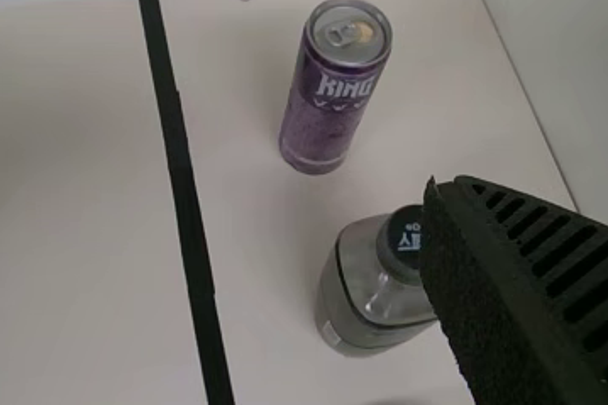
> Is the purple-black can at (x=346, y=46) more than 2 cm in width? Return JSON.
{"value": true}
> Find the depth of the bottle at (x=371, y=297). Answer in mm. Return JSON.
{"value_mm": 364}
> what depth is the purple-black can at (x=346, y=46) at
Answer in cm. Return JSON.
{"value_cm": 41.2}
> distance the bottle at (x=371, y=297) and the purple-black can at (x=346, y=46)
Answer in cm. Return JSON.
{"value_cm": 15.3}
